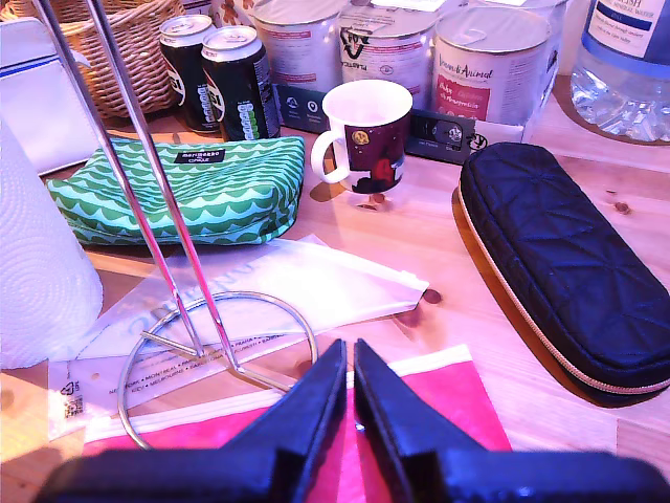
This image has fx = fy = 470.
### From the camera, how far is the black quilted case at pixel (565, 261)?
Roughly 32.5 cm.

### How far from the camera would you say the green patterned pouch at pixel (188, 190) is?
That's 43.2 cm.

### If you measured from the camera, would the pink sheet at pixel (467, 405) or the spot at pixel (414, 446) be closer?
Closer: the spot at pixel (414, 446)

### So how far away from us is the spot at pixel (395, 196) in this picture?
The depth is 45.7 cm.

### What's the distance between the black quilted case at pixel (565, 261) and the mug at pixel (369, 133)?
My estimate is 18.8 cm.

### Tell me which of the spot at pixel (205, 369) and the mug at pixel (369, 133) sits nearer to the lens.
the spot at pixel (205, 369)

